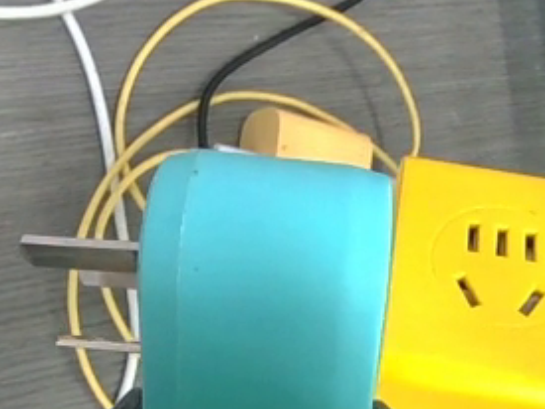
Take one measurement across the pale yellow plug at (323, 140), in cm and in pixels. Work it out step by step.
Real size ≈ 4.8 cm
Endpoints: (244, 127), (371, 148)
Size in the image = √((371 − 244)² + (148 − 127)²) = 129 px
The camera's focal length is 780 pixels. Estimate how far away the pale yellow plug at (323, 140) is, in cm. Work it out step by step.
Distance from the camera = focal length × real size / size in the image = 780 × 4.8 / 129 = 29.0 cm
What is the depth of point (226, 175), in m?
0.109
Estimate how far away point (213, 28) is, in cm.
28.3
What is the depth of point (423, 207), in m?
0.173
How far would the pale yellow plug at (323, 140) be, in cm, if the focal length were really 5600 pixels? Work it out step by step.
Distance from the camera = focal length × real size / size in the image = 5600 × 4.8 / 129 = 208.4 cm
